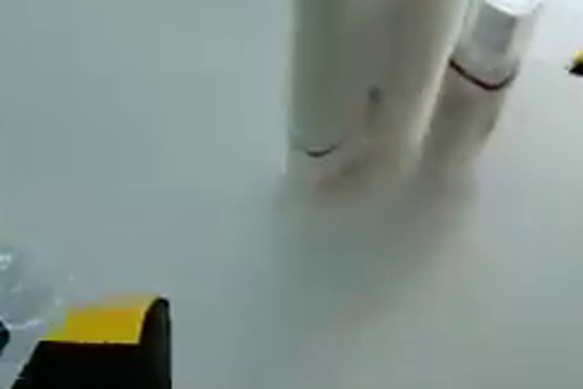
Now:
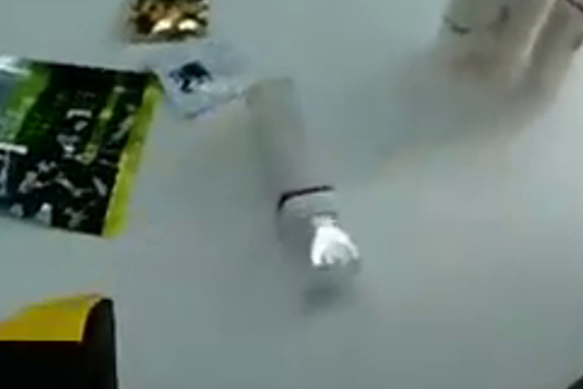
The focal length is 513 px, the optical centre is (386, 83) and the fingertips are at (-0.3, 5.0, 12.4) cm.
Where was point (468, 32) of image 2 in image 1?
[329, 151]
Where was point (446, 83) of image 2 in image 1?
[318, 215]
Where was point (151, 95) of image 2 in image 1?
out of view
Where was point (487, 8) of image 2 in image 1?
[348, 99]
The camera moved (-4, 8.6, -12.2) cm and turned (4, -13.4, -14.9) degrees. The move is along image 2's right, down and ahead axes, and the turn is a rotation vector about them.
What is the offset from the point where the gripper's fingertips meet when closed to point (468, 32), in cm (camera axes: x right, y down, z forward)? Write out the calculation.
In image 1: (329, 151)
Lens distortion: small
Corrected for the turn = (329, 151) rotated by (-4, 13.4, 14.9) degrees = (428, 186)
Disparity in y = 186 − 32 = 154 px
Pixels from centre = 186 − 83 = 103 px
Depth = (focal length × move down − pixels from centre × move ahead) ÷ disparity = (513 × 8.6 − 103 × (-12.2)) ÷ 154 = (4411.8 − (-1256.6)) ÷ 154 = 5668.4 ÷ 154 = 36.8 cm
Right of the camera = (x − centre x) × depth ÷ focal length = (468 − 386) × 36.8 ÷ 513 = 5.9 cm
Down from the camera = (y − centre y) × depth ÷ focal length = (32 − 83) × 36.8 ÷ 513 = -3.7 cm
From the fingertips = (right, down, depth) − fingertips = (5.9, -3.7, 36.8) − (-0.3, 5.0, 12.4) = (6.2, -8.7, 24.4) cm
If I closed now, would that point be between the fingertips? no
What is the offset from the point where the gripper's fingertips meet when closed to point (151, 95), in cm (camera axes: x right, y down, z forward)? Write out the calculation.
In image 1: out of view, so can't triangulate
Depth ≈ 29.6 cm
Right of the camera ≈ -14.7 cm
Down from the camera ≈ 0.7 cm
From the fingertips = (right, down, depth) − fingertips = (-14.7, 0.7, 29.6) − (-0.3, 5.0, 12.4) = (-14.4, -4.3, 17.2) cm
If I closed now, would that point be between the fingertips? no
